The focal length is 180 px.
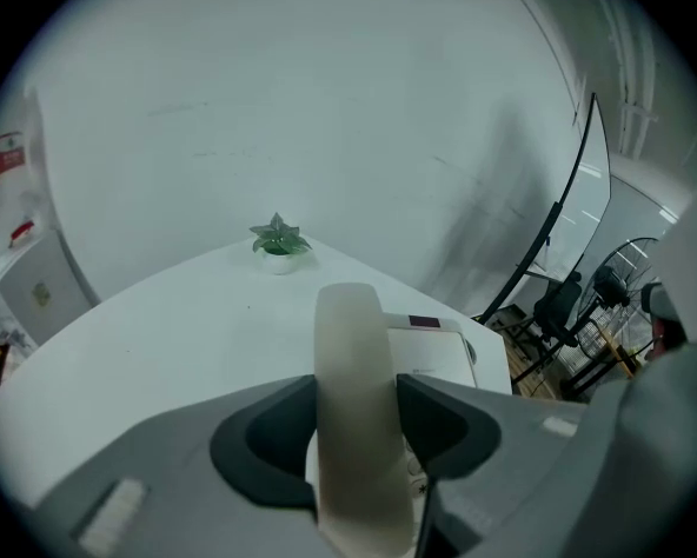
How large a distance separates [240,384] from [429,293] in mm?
965

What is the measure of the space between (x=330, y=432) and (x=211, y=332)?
0.192m

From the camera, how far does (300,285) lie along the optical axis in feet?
0.963

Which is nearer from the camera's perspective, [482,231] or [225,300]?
[225,300]

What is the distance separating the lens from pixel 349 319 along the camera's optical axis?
106mm

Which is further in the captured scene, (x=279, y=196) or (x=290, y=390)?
(x=279, y=196)

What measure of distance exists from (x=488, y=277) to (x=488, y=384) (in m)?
1.222

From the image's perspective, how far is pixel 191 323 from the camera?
0.597 ft

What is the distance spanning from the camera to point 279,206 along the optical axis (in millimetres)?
432

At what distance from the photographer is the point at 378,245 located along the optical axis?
0.617 m

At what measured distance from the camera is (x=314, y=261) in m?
0.364

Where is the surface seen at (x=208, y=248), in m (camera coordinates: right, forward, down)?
(-0.384, 0.418, -0.086)

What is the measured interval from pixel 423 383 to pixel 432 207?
2.188ft

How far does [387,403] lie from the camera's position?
0.271ft

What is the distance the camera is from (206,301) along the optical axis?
8.48 inches

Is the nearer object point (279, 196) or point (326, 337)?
point (326, 337)

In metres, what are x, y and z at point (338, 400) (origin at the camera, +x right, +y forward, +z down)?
(-0.005, 0.079, 0.062)

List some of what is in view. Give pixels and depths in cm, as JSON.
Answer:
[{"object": "handset", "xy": [352, 361], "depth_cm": 9.2}]
